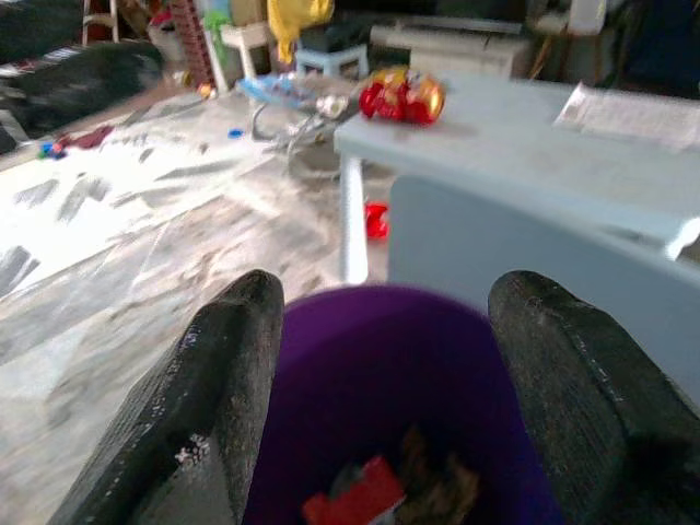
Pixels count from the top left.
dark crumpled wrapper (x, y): (438, 481)
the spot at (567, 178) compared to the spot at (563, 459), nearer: The spot at (563, 459).
